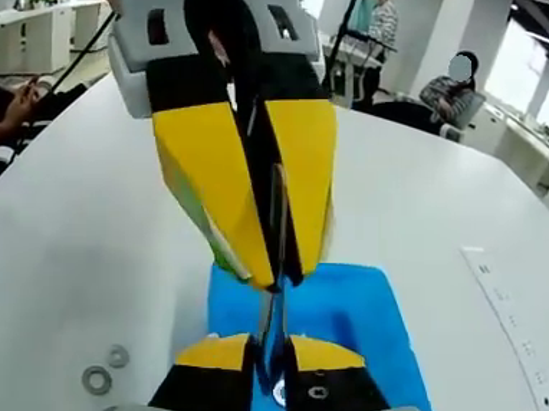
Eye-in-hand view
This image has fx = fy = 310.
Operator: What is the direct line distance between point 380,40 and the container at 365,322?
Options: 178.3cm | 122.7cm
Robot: 178.3cm
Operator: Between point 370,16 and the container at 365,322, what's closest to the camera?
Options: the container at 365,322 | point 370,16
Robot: the container at 365,322
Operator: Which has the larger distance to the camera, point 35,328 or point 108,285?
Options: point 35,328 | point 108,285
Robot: point 108,285
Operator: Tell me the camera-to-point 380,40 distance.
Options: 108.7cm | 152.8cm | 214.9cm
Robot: 152.8cm
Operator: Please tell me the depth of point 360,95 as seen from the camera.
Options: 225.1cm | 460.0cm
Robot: 225.1cm
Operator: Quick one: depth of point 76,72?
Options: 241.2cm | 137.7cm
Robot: 241.2cm
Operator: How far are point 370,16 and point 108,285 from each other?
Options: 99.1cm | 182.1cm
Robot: 182.1cm
